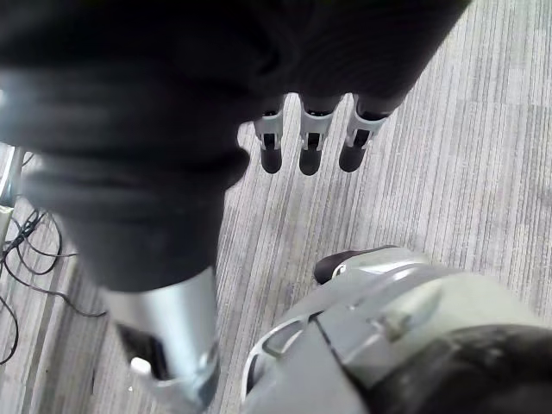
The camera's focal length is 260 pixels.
(1) Along the viewing direction, how far away is the surface at (483, 364) (centimeters)? A rough figure will do.
Solution: Around 10 cm.
(2) How far off is the surface at (133, 334) from whoever took this picture (centimeters)? A rough figure will do.
Solution: Around 8 cm.
(3) Tell me which of the surface at (325, 125) and the surface at (365, 53) sits nearer to the lens.
Solution: The surface at (365, 53).
(4) Quick check: how far is the surface at (123, 335) from the surface at (483, 364) (centimeters)? A rough figure will do.
Solution: Around 13 cm.
(5) Of the surface at (15, 285) and the surface at (123, 335), which sits deeper in the scene?
Solution: The surface at (15, 285).
(6) does the surface at (128, 259) exceed 4 cm in distance from the camera
Solution: Yes.
